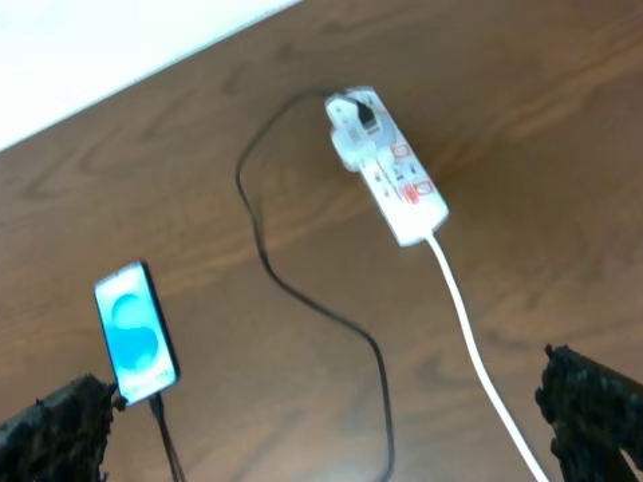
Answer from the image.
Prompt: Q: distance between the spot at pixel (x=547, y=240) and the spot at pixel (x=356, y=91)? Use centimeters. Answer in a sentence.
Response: The segment joining the spot at pixel (x=547, y=240) and the spot at pixel (x=356, y=91) has a length of 27.8 centimeters.

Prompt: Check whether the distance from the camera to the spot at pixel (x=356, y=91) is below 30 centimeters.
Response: No.

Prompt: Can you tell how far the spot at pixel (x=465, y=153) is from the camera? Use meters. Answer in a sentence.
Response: Seen from the camera, the spot at pixel (x=465, y=153) lies at a depth of 0.518 meters.

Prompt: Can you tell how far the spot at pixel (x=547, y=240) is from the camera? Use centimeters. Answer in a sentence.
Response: The range from the camera to the spot at pixel (x=547, y=240) is 46.5 centimeters.

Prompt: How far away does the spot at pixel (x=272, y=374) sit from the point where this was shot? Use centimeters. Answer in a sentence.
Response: In this image, the depth of the spot at pixel (x=272, y=374) is roughly 47.6 centimeters.

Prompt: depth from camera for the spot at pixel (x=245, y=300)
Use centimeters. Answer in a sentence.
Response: Seen from the camera, the spot at pixel (x=245, y=300) lies at a depth of 50.8 centimeters.

